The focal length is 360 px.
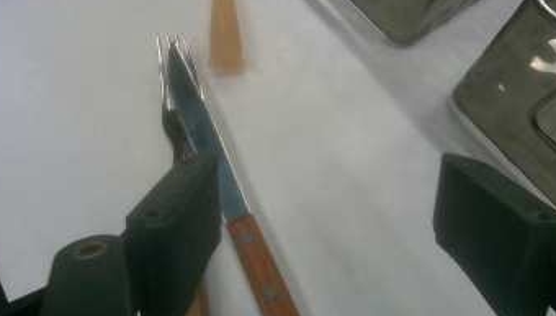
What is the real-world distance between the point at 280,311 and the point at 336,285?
30 mm

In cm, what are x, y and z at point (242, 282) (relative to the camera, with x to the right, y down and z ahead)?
(-1.6, 5.8, 17.0)

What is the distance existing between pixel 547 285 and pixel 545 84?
0.331 ft

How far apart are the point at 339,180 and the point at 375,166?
0.068 feet

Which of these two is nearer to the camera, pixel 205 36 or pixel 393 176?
pixel 393 176

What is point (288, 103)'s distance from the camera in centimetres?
20.0

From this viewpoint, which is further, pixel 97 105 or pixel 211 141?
pixel 97 105

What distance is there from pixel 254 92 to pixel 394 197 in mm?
96

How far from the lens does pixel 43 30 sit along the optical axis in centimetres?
22.9

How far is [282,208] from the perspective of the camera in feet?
0.593

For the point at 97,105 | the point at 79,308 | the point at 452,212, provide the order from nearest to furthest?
the point at 79,308, the point at 452,212, the point at 97,105

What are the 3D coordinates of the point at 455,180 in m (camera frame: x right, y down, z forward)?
(0.045, 0.006, 0.088)

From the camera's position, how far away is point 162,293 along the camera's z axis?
7.1 centimetres

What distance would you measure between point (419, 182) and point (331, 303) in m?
0.075

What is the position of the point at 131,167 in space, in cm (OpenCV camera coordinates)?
(-7.8, 0.5, 19.4)

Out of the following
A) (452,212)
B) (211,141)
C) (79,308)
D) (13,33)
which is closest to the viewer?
(79,308)

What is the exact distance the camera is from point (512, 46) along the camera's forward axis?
13.7cm

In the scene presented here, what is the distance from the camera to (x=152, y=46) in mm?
219

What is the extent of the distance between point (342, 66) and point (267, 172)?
7.7 cm

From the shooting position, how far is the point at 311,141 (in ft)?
0.630

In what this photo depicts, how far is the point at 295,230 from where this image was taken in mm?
177

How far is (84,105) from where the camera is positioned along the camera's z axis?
0.208m

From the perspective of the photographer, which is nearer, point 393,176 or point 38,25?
point 393,176
